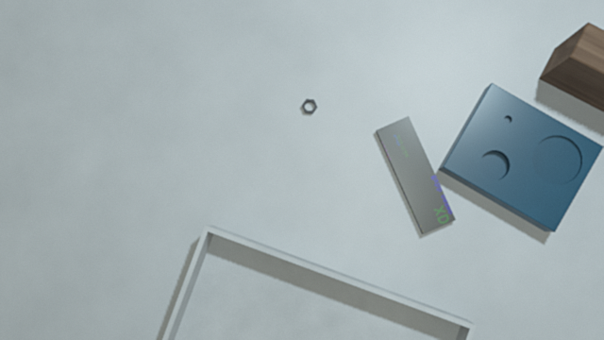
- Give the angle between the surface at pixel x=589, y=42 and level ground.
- 0 degrees.
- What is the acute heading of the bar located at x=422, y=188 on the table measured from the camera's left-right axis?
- 66 degrees.
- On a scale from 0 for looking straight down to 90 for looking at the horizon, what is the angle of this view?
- 5 degrees.
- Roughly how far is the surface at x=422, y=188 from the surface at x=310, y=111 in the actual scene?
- 4 inches.
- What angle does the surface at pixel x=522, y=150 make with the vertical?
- 90 degrees.
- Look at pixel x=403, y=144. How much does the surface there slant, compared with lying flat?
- 0 degrees.
